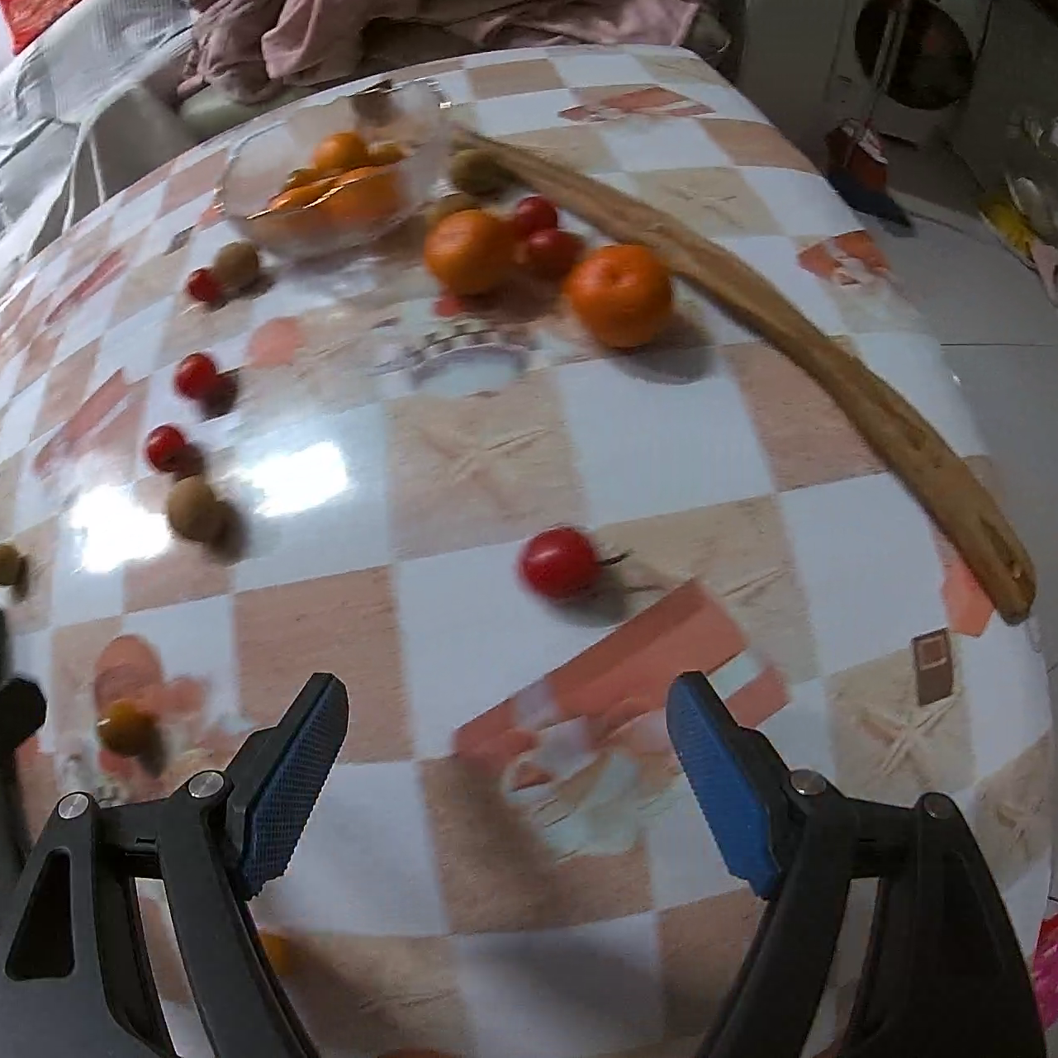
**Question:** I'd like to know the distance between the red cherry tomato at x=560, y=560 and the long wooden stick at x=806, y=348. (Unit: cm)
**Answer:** 12.8

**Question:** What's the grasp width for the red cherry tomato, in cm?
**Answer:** 2.4

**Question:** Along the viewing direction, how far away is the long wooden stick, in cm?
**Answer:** 15.8

